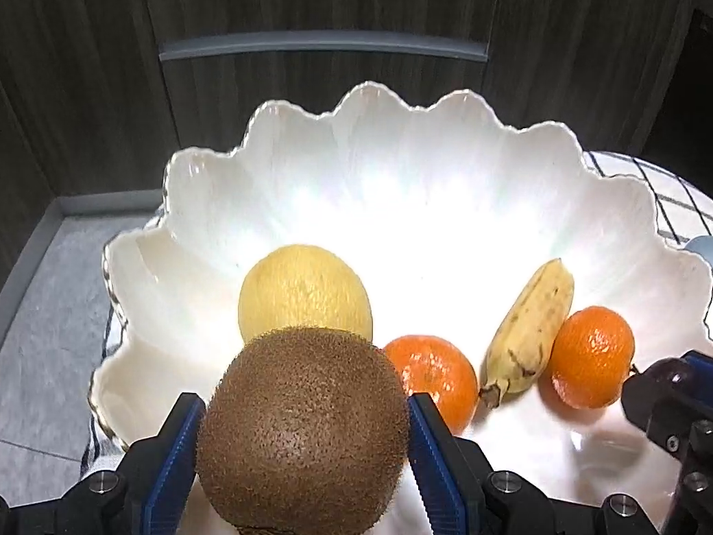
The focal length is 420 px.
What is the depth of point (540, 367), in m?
0.162
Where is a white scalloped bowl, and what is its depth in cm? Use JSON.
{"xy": [443, 206], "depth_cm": 25.2}
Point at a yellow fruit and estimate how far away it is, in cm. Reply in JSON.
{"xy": [299, 287], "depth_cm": 15.7}
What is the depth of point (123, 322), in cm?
14.6
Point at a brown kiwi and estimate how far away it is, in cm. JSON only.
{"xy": [302, 432], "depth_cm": 9.2}
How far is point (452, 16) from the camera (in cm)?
57.1
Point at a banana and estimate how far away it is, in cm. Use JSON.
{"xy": [515, 358], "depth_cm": 16.3}
